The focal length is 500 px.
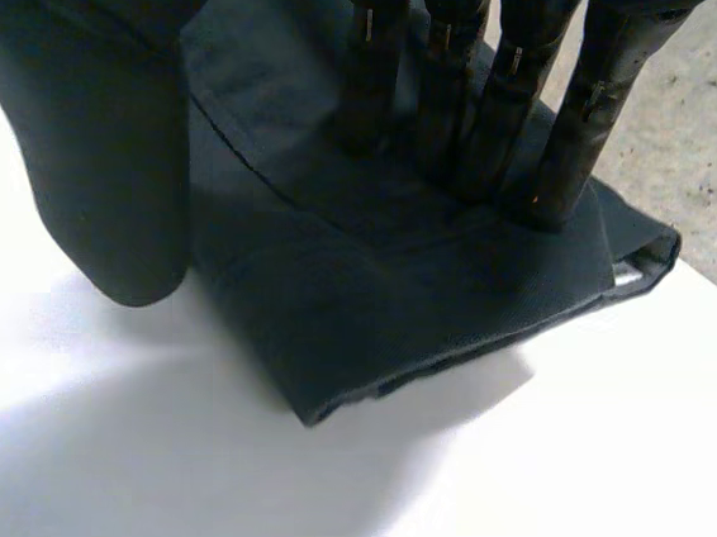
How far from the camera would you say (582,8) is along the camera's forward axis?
1.982 feet

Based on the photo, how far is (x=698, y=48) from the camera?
20.98 inches

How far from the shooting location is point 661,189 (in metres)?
0.572

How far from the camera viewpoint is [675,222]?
1.855ft

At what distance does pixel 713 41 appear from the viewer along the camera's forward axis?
0.524 metres

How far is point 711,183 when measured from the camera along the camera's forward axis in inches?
21.31
